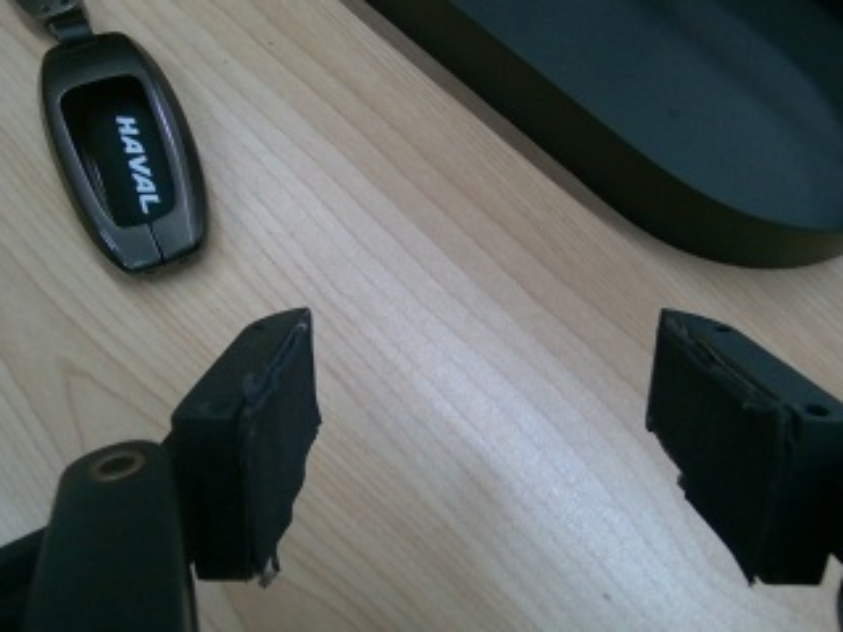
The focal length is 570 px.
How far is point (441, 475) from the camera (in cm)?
16.9
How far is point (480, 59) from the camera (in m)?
0.202
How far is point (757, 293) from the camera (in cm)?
19.9
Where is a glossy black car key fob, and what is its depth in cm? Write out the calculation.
Position in the image: (119, 132)
Opposite edges: (54, 146), (179, 104)
Apparent size = sqrt((179 - 54)**2 + (146 - 104)**2) = 132 px
Physical size ~ 4.0 cm
Distance from the camera = focal length * physical size / apparent size = 570 * 4.0 / 132 = 17.3 cm
